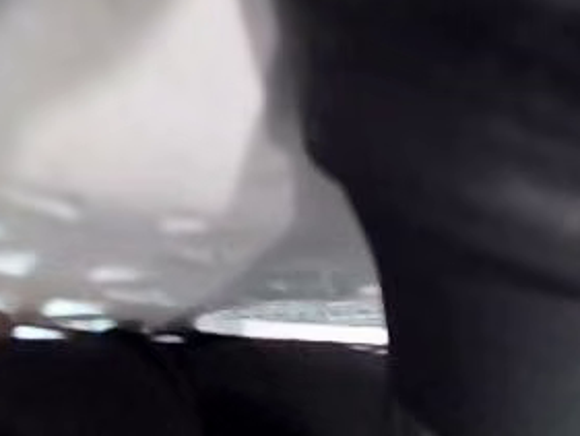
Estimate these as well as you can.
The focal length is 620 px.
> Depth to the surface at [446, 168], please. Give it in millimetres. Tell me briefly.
50 mm.
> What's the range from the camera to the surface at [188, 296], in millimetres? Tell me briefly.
The surface at [188, 296] sits about 89 mm away.
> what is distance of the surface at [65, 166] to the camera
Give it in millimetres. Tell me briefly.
Close to 75 mm.
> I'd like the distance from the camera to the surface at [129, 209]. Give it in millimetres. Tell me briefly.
73 mm.
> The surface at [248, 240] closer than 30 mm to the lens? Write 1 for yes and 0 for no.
0
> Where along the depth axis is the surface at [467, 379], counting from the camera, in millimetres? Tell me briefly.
Around 60 mm.
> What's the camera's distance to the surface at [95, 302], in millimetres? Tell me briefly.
About 91 mm from the camera.
